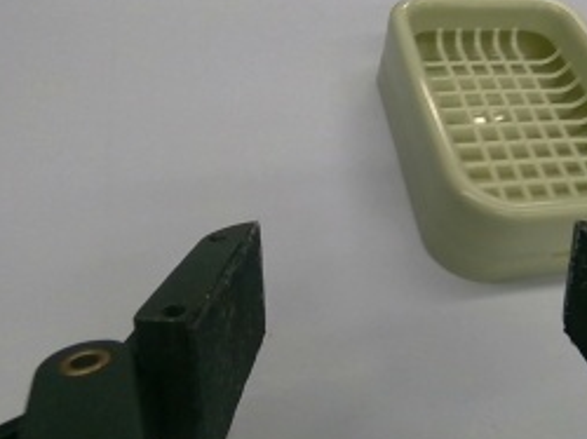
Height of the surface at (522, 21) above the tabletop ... 25 millimeters
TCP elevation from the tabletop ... 48 millimeters
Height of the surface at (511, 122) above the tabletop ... 17 millimeters
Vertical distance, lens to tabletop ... 142 millimeters
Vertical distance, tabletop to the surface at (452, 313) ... 0 millimeters
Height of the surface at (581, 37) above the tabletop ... 31 millimeters
